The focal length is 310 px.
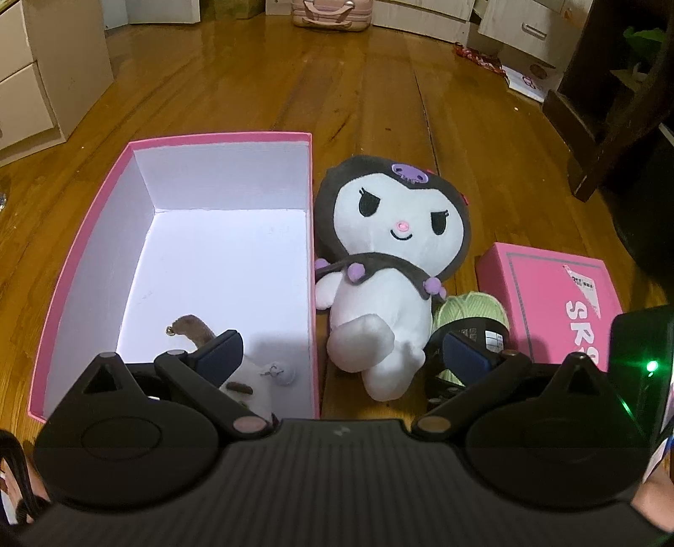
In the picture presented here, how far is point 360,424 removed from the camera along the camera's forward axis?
61 mm

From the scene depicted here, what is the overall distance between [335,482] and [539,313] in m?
0.296

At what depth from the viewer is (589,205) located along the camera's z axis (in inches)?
18.88

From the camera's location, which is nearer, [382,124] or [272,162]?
[272,162]

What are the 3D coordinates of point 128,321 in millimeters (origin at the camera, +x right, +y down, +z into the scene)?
(-215, 59, 263)

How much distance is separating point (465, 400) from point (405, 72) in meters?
0.820

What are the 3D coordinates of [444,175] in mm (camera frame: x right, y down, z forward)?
(158, -134, 449)

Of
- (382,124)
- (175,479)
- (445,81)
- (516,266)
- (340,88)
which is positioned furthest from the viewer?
(445,81)

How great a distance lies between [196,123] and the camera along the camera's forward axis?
1.524ft

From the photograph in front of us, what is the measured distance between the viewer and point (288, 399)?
0.811 ft

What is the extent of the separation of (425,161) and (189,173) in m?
0.342

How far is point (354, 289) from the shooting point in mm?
235

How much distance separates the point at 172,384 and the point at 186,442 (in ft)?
0.100

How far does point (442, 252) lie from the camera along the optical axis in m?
0.247

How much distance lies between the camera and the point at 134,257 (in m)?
0.293

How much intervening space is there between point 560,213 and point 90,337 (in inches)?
25.99

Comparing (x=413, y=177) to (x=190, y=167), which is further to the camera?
(x=190, y=167)

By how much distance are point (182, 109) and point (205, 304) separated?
42.4 cm

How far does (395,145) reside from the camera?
47.8cm

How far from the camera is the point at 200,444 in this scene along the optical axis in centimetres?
5.1

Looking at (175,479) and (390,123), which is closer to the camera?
(175,479)

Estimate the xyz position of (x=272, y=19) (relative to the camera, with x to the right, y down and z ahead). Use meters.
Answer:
(-0.263, -0.935, 0.924)

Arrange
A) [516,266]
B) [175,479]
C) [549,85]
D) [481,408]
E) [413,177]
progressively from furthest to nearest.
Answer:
[549,85]
[516,266]
[413,177]
[481,408]
[175,479]
